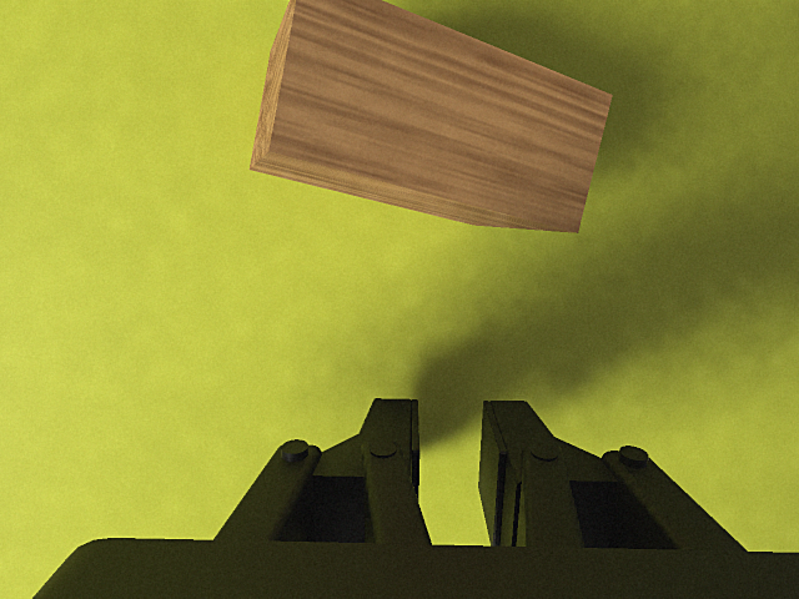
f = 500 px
Input: Project the fingertip-to-spot at pixel column 794, row 23 vector onto the approach axis: how long is it in metres?
Output: ~0.060 metres.
Input: Could you work out the full three-part move from my fingertips to the block @ column 425, row 119 in metres?
Output: Left: 0.007 metres, then up: 0.067 metres, then back: 0.024 metres.
Input: What vertical correction in the tool frame aligns the tool tip with the spot at pixel column 794, row 23 in metres?
Output: Up: 0.100 metres.
Input: Is the spot at pixel column 785, row 352 or the spot at pixel column 569, row 398 nearer my end effector?
Output: The spot at pixel column 569, row 398.
Input: How far across, left or right, is the spot at pixel column 794, row 23 from the jaws in metres?
Output: Right: 0.101 metres.
